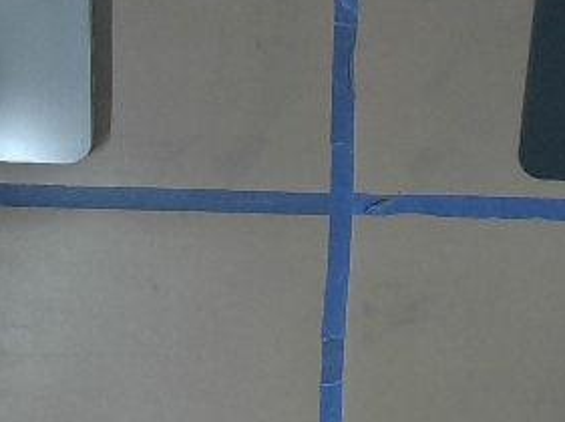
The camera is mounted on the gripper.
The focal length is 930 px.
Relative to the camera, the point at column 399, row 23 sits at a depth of 0.392 m.
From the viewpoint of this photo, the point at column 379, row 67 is 0.396 m away.
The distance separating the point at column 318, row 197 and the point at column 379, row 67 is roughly 0.062 m.
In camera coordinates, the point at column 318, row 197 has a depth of 0.408 m.
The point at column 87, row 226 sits 0.412 m from the camera.
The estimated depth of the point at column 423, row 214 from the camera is 0.409 m.
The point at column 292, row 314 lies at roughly 0.420 m from the camera.
